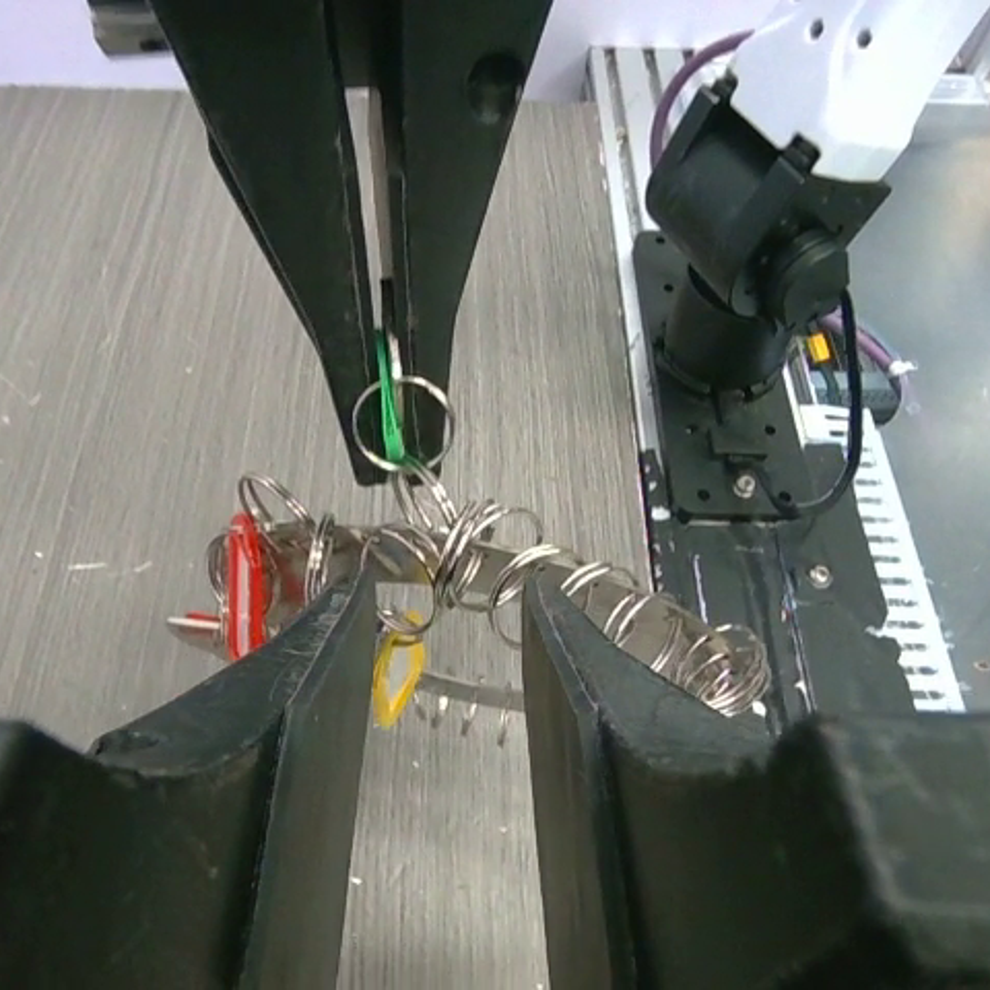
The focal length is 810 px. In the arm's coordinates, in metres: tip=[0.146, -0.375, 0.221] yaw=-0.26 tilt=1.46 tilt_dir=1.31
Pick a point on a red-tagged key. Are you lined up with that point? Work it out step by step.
Red-tagged key: at (246, 592)
Going straight down, the gripper lands at: (453, 824)
Offset right in the image ≈ -0.047 m
Offset up in the image ≈ 0.017 m
Image right, in the arm's axes = (cos(yaw), sin(yaw)) = (cos(-0.26), sin(-0.26)) = (0.966, -0.257)
Image up, in the arm's axes = (-sin(yaw), cos(yaw)) = (0.257, 0.966)
Move = offset right × image right + offset up × image up = -0.047 × (0.966, -0.257) + 0.017 × (0.257, 0.966) = (-0.041, 0.029) m
New position = tip + move = (0.146, -0.375) + (-0.041, 0.029) = (0.105, -0.346) m
Distance to move = √((-0.041)² + 0.029²) = 0.050 m
Lined up (within 0.02 m)? 0.050 ≥ 0.02, so no
